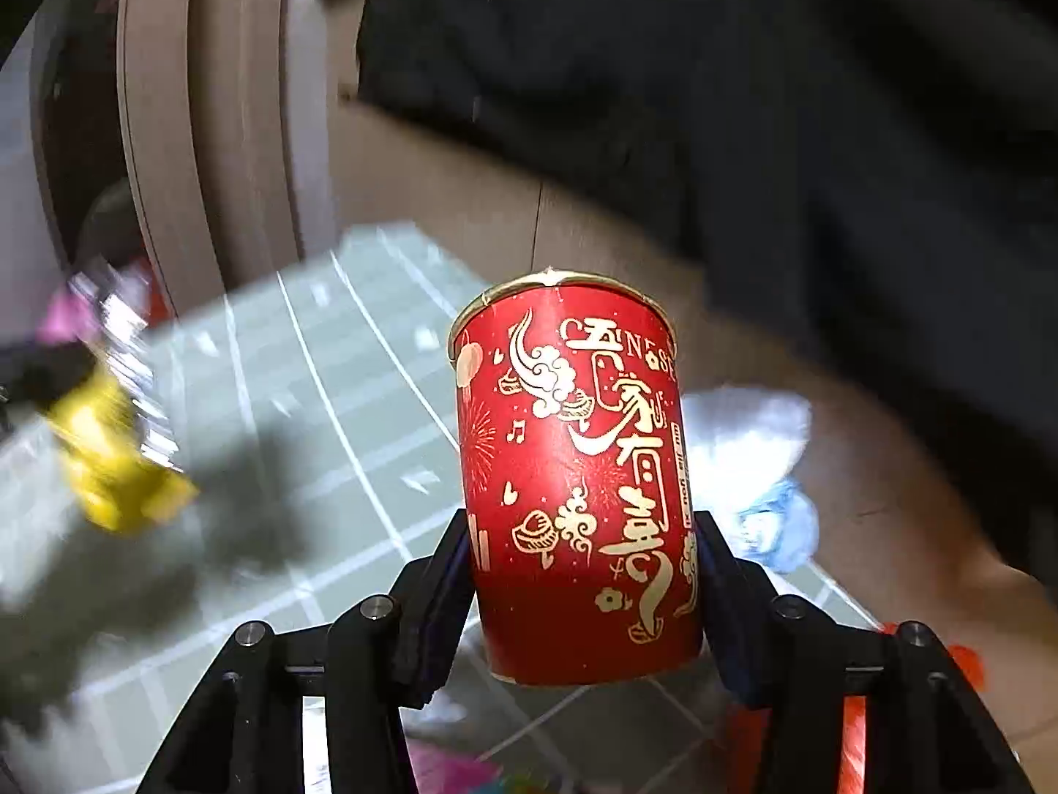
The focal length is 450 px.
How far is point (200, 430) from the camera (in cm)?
19.3
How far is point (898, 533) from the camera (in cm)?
16.3
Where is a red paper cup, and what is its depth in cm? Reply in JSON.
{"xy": [579, 479], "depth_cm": 8.4}
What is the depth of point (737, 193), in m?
0.12
